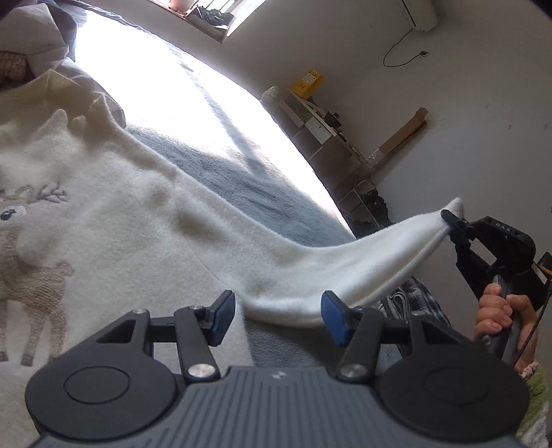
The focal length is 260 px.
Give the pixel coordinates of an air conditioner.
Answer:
(419, 12)

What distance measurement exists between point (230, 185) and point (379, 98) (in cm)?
212.1

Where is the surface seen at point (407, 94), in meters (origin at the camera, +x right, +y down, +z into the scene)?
(1.094, -1.200, 1.757)

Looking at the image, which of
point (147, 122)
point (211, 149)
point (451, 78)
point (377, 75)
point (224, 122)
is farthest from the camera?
point (377, 75)

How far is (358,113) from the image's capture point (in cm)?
205.1

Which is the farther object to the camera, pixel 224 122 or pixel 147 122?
pixel 224 122

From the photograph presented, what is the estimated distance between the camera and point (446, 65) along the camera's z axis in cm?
151.5

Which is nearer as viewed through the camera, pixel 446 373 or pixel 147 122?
pixel 446 373

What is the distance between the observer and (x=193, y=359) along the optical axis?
0.221 feet

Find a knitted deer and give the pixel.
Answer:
[29, 268]

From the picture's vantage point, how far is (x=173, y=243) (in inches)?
9.90

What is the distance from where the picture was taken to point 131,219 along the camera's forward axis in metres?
0.226

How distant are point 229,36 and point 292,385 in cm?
218.5

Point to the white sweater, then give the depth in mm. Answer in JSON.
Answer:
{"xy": [114, 220], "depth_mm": 208}

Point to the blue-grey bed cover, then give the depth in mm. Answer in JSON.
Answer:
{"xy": [220, 172], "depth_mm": 449}

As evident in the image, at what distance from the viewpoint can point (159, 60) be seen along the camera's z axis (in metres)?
0.654

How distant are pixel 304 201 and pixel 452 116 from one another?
1694 mm

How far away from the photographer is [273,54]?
1729 millimetres

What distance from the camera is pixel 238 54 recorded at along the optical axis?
5.443 feet

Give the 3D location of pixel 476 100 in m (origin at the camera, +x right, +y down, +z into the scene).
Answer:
(1.525, -1.049, 1.337)

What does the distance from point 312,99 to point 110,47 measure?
1911mm
